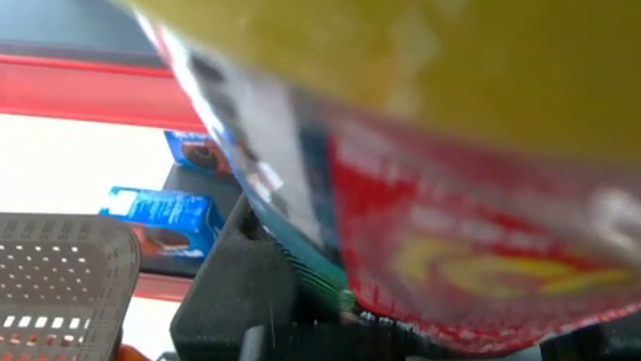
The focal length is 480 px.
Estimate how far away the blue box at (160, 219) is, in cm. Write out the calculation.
True size ≈ 7.3 cm
Endpoints: (158, 253), (163, 191)
Size in pixels = √((163 - 158)² + (253 - 191)²) = 62 px
Distance = focal length · true size / size in pixels = 480 · 7.3 / 62 = 56.5 cm
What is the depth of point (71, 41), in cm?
28.2
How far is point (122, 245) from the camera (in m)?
0.26
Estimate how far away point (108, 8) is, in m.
0.30
